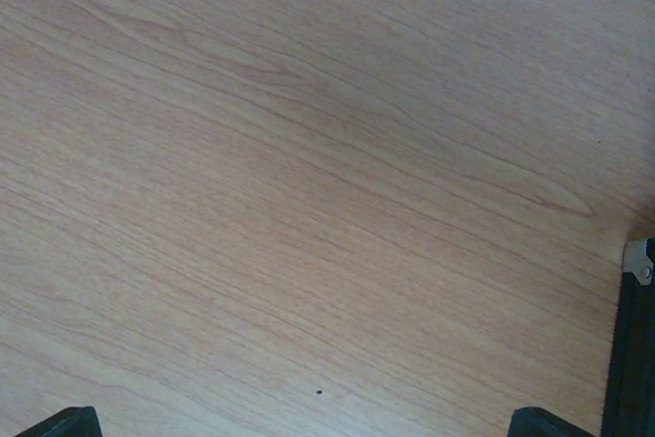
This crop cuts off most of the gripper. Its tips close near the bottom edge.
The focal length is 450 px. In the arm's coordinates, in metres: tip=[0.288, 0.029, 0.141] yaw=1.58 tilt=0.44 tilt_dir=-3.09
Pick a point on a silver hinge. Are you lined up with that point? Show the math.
Silver hinge: at (636, 261)
Spot straight below the gripper: (309, 344)
Gap right in the picture ≈ 0.154 m
Gap up in the picture ≈ 0.041 m
Picture right, in the arm's axes = (cos(yaw), sin(yaw)) = (cos(1.58), sin(1.58)) = (-0.009, 1.000)
Picture up, in the arm's axes = (-sin(yaw), cos(yaw)) = (-1.000, -0.009)
Move = gap right × picture right + gap up × picture up = 0.154 × (-0.009, 1.000) + 0.041 × (-1.000, -0.009) = (-0.042, 0.154) m
Goal = tip + move = (0.288, 0.029) + (-0.042, 0.154) = (0.246, 0.183) m
Distance to move = √((-0.042)² + 0.154²) = 0.160 m
Lined up (within 0.02 m)? 0.160 ≥ 0.02, so no
